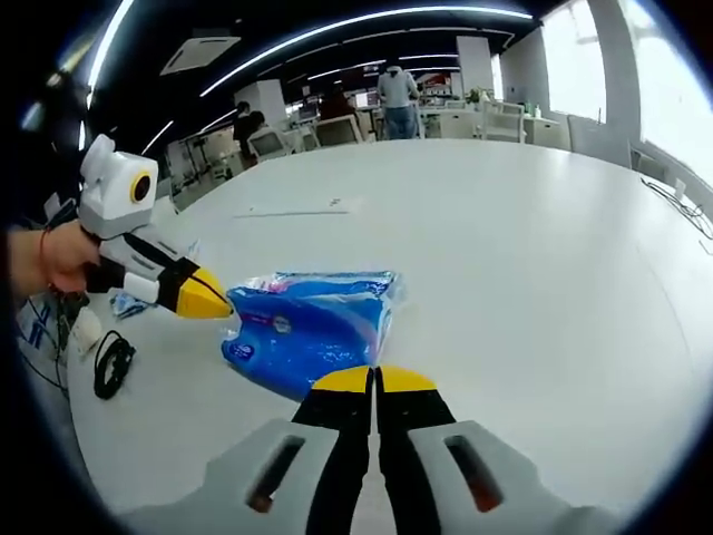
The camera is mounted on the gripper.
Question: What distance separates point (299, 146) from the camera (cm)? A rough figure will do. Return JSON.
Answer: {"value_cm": 321}

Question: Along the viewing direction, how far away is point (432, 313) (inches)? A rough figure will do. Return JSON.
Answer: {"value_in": 7}

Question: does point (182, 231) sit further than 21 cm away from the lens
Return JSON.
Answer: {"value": true}

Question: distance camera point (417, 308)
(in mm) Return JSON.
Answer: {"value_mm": 179}

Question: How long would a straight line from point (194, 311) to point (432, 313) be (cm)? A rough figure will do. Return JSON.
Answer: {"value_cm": 19}

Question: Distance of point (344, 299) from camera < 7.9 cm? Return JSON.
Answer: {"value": false}

